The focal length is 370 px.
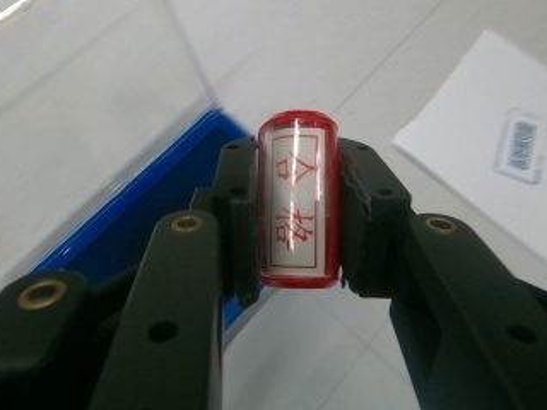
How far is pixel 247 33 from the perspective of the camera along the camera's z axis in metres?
0.229

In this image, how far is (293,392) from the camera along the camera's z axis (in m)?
0.170

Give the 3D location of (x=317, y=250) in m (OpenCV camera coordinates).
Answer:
(0.011, 0.012, 0.099)

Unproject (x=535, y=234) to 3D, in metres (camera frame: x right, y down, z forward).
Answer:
(0.140, 0.016, 0.198)

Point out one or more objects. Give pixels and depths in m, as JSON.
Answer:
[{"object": "blue case", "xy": [163, 187], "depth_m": 0.183}, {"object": "small red stamp", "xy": [296, 200], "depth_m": 0.099}]

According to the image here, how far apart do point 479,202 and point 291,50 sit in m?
0.140

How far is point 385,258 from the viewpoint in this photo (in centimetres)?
8.8

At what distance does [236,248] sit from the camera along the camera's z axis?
8.6 cm

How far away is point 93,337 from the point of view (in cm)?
6.5

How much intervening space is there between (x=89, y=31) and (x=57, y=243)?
13.2 cm

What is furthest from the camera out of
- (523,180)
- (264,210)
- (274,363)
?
(523,180)

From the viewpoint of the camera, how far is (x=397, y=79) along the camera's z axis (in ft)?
0.736

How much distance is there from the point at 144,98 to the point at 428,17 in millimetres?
186

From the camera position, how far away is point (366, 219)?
84 millimetres

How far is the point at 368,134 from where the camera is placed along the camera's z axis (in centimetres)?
21.2

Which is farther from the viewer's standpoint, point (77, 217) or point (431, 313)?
point (77, 217)

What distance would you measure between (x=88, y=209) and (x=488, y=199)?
0.214 m

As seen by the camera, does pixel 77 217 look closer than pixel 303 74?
Yes
